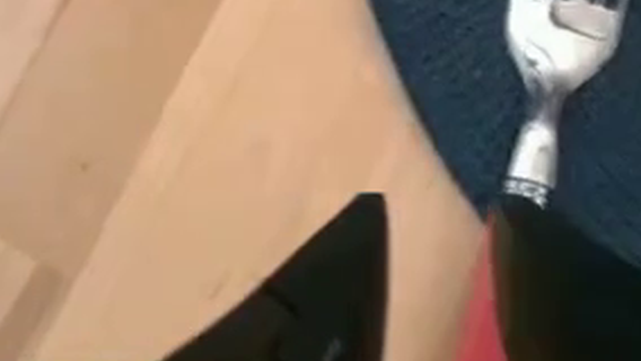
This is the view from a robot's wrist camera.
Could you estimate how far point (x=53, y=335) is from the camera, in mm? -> About 195 millimeters.
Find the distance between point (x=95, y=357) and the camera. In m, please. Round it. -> About 0.19 meters.
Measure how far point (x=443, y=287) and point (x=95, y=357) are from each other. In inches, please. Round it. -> About 3 inches.
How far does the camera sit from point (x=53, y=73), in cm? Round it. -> About 21 centimeters.
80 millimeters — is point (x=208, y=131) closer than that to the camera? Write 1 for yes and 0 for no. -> 0
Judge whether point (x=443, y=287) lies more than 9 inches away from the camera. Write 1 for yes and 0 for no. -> 0
